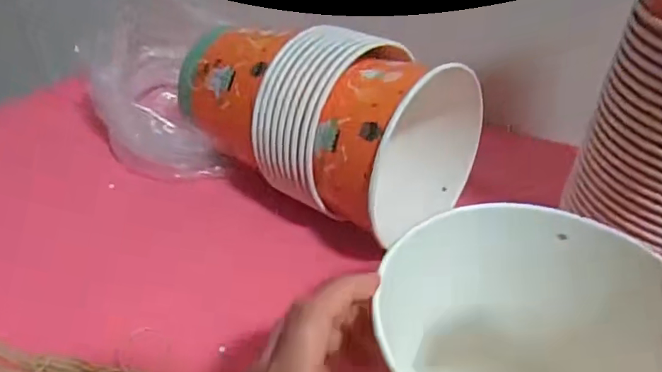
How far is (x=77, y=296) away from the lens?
81.9cm

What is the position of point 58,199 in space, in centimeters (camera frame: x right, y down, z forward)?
(-41.4, 2.0, 80.5)

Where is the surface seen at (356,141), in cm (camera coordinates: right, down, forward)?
(1.9, -3.3, 39.6)

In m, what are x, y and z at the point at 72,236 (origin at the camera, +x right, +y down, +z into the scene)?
(-0.401, 0.078, 0.821)

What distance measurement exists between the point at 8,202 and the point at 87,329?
0.227m

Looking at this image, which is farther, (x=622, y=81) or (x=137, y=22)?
(x=137, y=22)

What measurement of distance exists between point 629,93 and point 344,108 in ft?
0.661

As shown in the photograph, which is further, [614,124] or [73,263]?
[73,263]

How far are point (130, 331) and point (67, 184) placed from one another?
25.7cm

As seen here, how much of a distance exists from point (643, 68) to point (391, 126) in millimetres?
171

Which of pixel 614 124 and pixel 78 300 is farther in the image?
pixel 78 300

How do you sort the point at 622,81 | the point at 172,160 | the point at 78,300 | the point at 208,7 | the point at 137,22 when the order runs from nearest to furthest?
the point at 622,81, the point at 172,160, the point at 137,22, the point at 208,7, the point at 78,300

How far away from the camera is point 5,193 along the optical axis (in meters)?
0.751

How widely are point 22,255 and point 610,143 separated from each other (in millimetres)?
762

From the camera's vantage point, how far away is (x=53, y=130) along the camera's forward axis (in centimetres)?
80.0

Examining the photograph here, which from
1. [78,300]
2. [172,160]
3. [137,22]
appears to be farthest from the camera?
[78,300]

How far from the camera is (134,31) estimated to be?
2.161 ft

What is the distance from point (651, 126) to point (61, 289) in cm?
79.6

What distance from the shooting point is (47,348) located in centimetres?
78.1

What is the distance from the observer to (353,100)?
1.347 ft

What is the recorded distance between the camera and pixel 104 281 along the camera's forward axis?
2.788ft

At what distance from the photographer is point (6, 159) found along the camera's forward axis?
752mm

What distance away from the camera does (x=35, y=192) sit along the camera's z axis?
2.577ft
